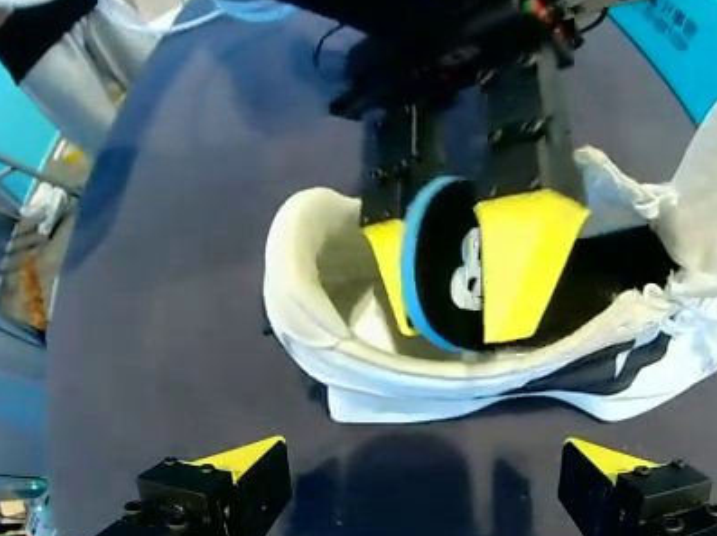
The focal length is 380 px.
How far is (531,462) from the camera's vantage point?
0.559 feet

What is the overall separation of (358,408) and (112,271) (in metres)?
0.227

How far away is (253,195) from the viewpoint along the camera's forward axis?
0.270 meters

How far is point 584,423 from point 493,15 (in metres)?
0.205

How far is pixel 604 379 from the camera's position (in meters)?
0.133

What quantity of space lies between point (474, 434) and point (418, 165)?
0.472 ft

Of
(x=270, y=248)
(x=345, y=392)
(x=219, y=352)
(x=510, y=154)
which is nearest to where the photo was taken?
(x=510, y=154)

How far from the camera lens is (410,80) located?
0.406 feet

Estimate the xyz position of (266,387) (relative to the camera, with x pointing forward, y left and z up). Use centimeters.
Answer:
(20.9, 5.5, -6.7)

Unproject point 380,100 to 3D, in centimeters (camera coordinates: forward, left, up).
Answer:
(13.8, -0.6, 6.5)

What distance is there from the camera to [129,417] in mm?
211

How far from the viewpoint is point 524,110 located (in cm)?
8.7

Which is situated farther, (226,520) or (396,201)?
(396,201)

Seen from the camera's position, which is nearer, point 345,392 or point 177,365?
point 345,392

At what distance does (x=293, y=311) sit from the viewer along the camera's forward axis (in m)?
0.111

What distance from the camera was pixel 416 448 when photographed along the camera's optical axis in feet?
0.604

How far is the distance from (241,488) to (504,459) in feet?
0.507

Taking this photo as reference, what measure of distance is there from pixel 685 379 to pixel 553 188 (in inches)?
6.17

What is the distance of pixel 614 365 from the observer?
0.130 meters

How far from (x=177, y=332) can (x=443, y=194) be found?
0.659 feet

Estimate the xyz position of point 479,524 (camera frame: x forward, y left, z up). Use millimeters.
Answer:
(161, -59, -136)

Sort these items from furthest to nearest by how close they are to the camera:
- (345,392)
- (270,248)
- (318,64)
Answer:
(318,64), (345,392), (270,248)

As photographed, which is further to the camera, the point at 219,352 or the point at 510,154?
the point at 219,352
